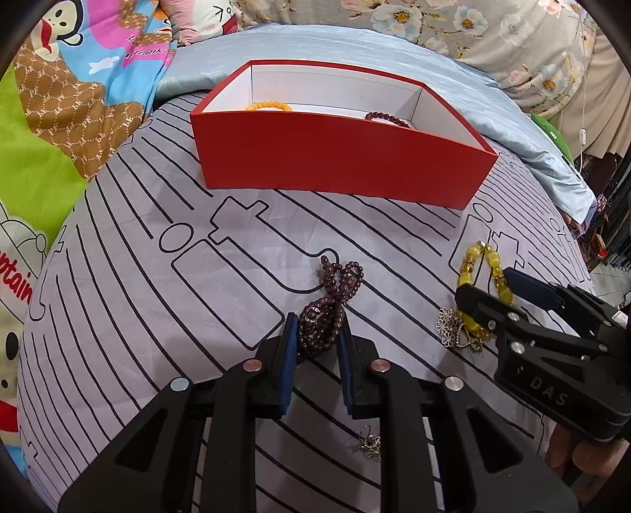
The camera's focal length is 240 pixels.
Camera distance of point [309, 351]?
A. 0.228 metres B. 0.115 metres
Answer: B. 0.115 metres
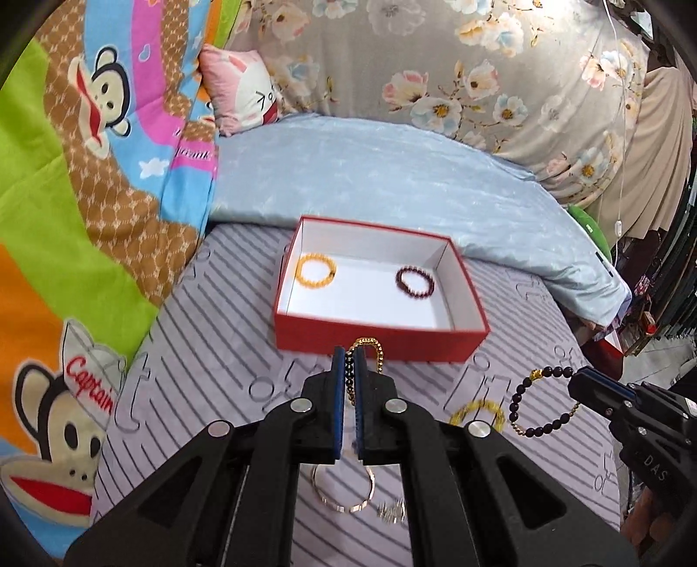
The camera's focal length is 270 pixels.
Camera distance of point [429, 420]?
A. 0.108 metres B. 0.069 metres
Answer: B. 0.069 metres
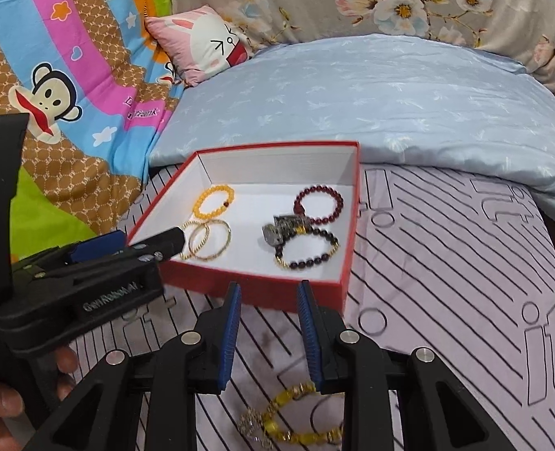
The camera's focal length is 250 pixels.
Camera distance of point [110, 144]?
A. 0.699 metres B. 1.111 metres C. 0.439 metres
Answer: C. 0.439 metres
